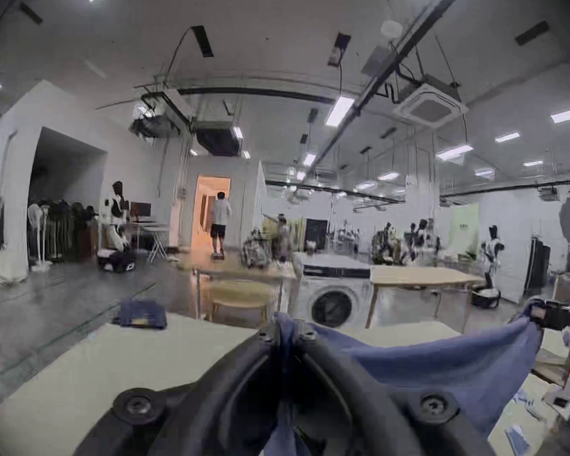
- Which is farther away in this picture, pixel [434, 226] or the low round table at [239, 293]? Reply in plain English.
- The more distant is pixel [434, 226].
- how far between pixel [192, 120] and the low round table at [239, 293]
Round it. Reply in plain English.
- Straight line: 5.7 metres.
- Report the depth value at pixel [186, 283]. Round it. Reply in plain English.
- It's 3.1 metres away.
